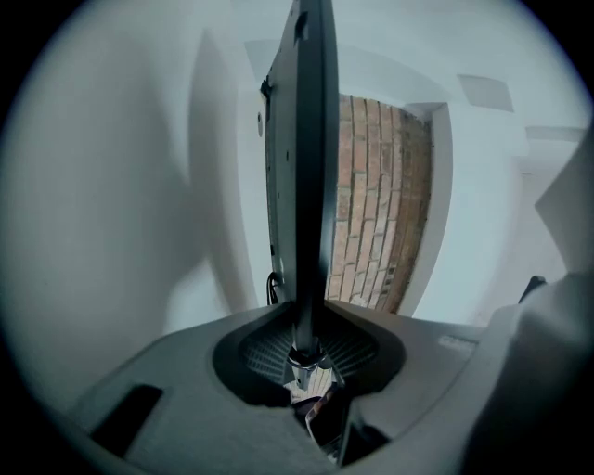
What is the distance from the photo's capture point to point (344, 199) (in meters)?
0.52

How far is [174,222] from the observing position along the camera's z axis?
0.08 m

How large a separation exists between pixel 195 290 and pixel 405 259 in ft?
2.78

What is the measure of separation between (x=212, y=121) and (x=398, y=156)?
667 millimetres

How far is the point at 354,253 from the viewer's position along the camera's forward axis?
591 mm

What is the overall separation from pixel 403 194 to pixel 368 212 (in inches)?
7.94

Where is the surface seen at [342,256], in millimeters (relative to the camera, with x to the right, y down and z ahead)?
(185, 86, 590)

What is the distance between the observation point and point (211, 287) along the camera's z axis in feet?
0.44

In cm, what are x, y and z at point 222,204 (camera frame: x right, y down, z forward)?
(-9.8, -4.1, 16.2)

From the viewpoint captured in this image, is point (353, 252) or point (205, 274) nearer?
point (205, 274)

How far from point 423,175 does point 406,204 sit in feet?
0.58

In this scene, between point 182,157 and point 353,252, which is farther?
point 353,252

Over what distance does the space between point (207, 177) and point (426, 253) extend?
84.0 cm

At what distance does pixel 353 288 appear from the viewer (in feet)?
2.15

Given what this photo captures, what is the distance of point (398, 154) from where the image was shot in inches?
18.53

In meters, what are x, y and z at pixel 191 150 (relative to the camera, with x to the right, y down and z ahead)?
(-0.093, -0.074, 0.092)

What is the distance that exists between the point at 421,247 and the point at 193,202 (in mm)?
866

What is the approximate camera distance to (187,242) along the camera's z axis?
0.10 m

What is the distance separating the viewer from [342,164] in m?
0.47

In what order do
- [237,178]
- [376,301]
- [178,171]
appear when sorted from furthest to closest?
1. [376,301]
2. [237,178]
3. [178,171]

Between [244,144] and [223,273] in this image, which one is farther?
[244,144]

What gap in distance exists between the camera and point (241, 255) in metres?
0.24

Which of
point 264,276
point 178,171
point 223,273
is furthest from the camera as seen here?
point 264,276
